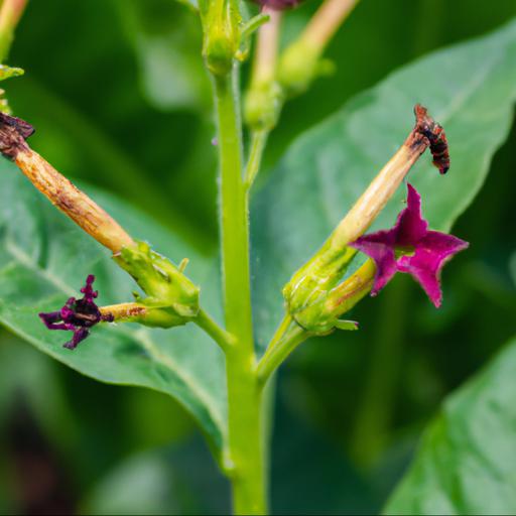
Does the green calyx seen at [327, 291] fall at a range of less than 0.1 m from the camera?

no

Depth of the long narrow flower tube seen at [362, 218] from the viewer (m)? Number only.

0.234

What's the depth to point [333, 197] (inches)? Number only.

12.2

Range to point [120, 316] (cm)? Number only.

23.0

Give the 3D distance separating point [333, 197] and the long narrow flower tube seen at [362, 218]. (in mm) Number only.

76

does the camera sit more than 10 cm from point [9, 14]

yes

